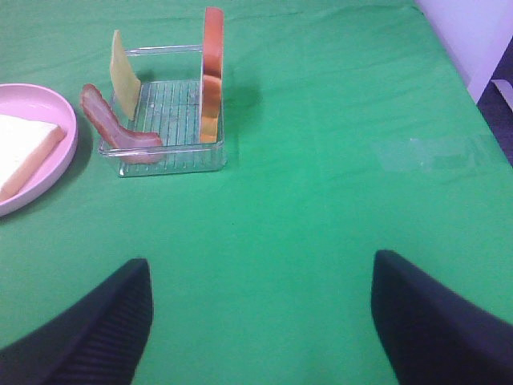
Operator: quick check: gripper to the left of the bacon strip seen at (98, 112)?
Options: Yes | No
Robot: No
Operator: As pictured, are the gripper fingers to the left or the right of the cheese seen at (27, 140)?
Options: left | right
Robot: right
